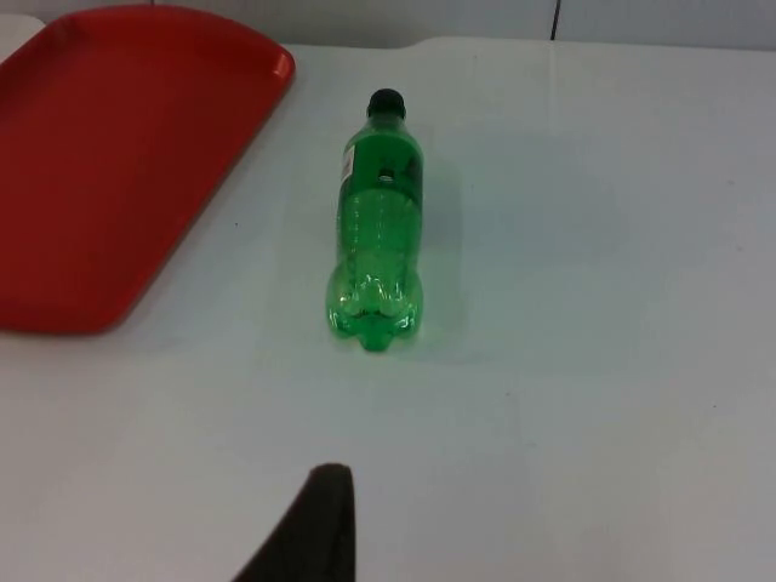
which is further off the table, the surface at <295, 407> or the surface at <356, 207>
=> surface at <356, 207>
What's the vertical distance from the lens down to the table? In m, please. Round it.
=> 0.39
